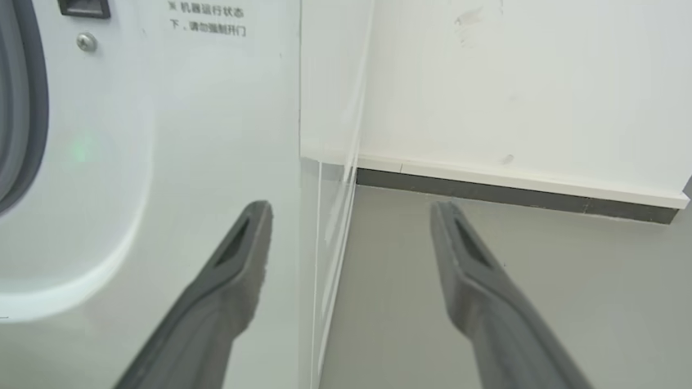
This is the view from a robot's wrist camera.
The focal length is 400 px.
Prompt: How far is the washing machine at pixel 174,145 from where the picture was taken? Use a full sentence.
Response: From the lens, the washing machine at pixel 174,145 is about 184 millimeters away.

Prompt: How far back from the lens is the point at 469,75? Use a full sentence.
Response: The estimated depth of the point at 469,75 from the camera is 746 millimeters.

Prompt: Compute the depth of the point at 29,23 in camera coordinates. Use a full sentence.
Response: The distance from the camera to the point at 29,23 is 183 millimeters.

